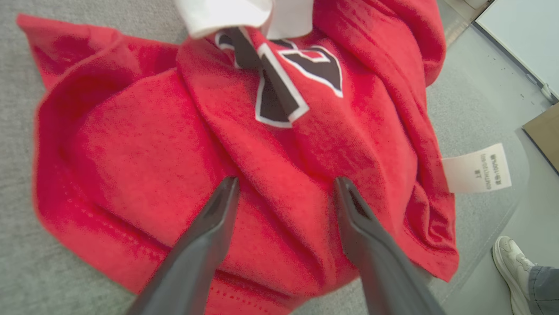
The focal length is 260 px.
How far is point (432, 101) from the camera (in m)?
0.27
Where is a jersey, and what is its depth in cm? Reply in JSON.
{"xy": [151, 158], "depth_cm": 9.1}
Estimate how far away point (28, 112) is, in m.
0.09
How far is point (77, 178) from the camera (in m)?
0.09
